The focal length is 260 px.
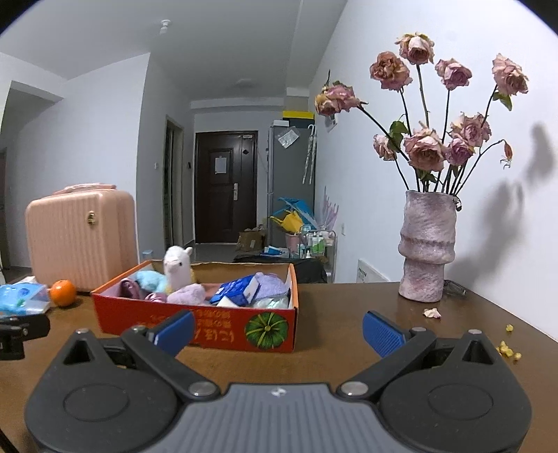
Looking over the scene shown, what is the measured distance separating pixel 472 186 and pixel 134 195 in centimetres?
285.2

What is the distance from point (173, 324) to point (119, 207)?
1.670 feet

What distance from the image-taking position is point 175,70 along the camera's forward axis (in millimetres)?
2691

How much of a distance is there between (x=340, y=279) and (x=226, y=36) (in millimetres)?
2717

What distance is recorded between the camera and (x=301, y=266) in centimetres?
125.6

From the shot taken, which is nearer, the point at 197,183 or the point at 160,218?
the point at 160,218

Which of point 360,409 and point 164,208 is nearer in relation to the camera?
point 360,409

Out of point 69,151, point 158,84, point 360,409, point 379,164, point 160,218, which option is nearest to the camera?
point 360,409

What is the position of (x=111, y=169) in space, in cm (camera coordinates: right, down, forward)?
(-187.6, -91.6, 233.7)

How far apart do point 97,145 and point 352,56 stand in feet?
8.992

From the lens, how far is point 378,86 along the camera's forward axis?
3.571 feet

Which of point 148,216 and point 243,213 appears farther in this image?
point 243,213

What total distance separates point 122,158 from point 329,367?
9.641 ft

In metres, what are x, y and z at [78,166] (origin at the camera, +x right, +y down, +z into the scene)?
(-2.395, -1.012, 2.267)

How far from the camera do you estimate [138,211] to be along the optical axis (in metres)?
2.568

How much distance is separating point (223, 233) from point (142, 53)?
3466mm

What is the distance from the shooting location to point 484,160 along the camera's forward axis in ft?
1.596

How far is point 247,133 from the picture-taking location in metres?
4.447

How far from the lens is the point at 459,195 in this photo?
0.615 metres

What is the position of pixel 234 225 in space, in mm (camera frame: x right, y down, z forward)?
(-844, -491, 4815)

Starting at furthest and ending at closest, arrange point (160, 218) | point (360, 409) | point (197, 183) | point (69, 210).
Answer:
point (197, 183) → point (160, 218) → point (69, 210) → point (360, 409)

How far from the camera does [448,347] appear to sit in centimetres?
7.4

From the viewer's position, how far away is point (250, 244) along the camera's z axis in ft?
14.115
